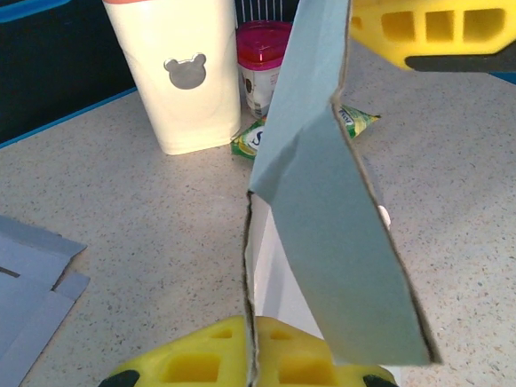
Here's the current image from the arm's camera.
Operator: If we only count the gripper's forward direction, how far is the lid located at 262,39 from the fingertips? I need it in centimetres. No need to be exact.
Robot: 43
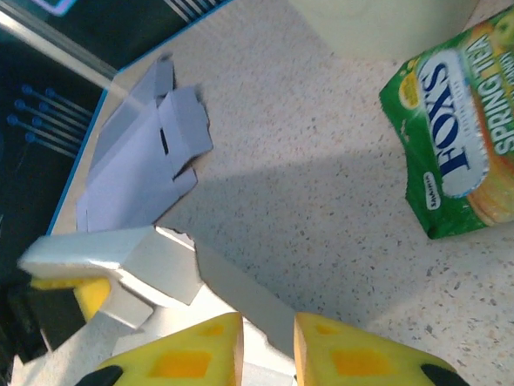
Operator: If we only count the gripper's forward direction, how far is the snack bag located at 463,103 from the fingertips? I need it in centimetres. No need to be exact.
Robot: 13
